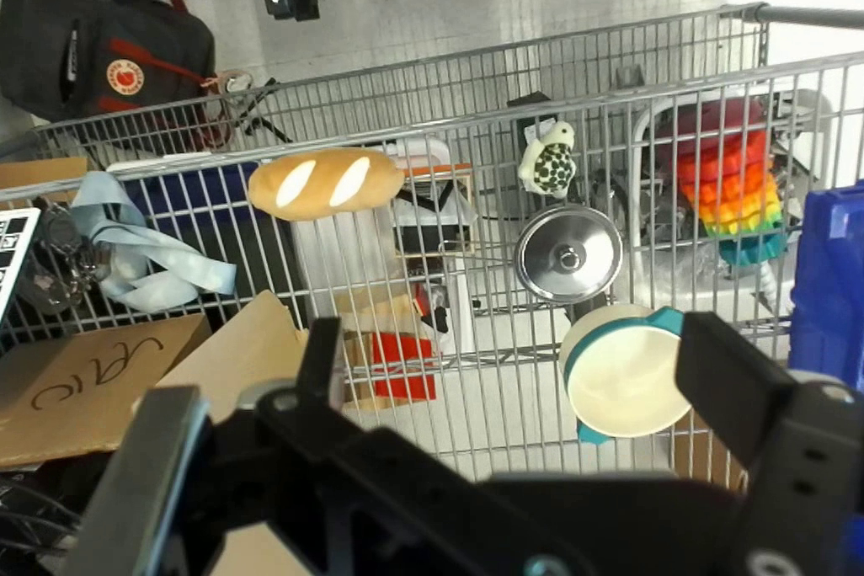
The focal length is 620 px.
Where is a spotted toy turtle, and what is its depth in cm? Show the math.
Pixel: (547, 161)
Endpoints: (538, 193), (565, 122)
Size in the image = √((565 − 538)² + (193 − 122)²) = 76 px
True size ≈ 6.8 cm
Depth = focal length × true size / size in the image = 620 × 6.8 / 76 = 55.5 cm
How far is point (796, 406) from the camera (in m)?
0.113
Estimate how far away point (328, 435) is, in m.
0.106
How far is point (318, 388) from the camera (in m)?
0.125
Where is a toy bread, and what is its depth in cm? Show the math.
Pixel: (325, 184)
Endpoints: (249, 197), (401, 169)
Size in the image = √((401 − 249)² + (197 − 169)²) = 155 px
True size ≈ 14.2 cm
Depth = focal length × true size / size in the image = 620 × 14.2 / 155 = 56.8 cm
